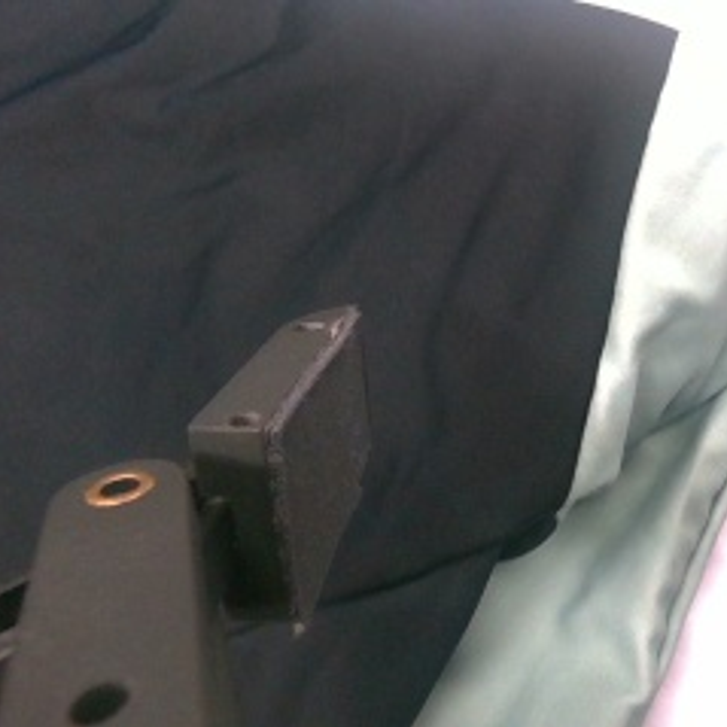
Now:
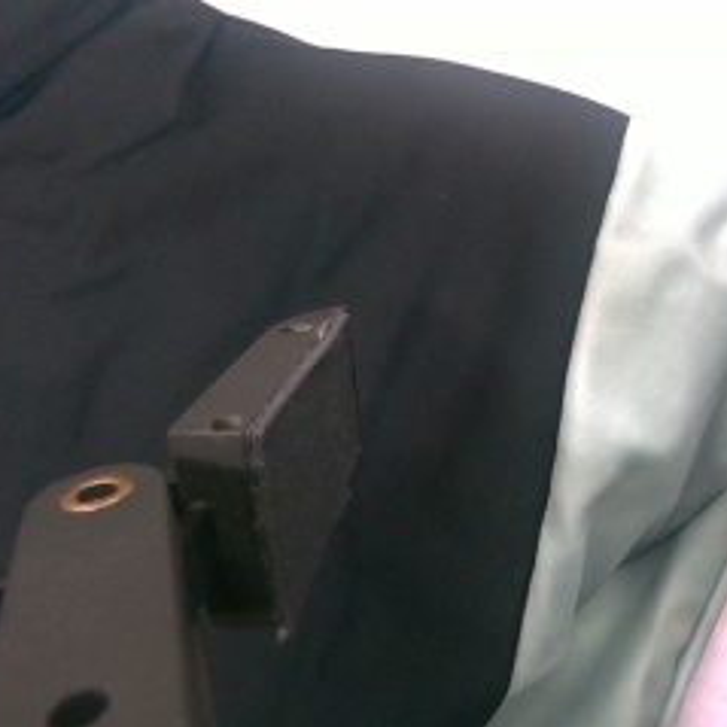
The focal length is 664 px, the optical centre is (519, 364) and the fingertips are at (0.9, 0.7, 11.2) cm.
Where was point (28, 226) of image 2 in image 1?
[149, 137]
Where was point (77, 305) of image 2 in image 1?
[187, 206]
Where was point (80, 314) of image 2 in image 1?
[190, 214]
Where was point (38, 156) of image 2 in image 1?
[156, 78]
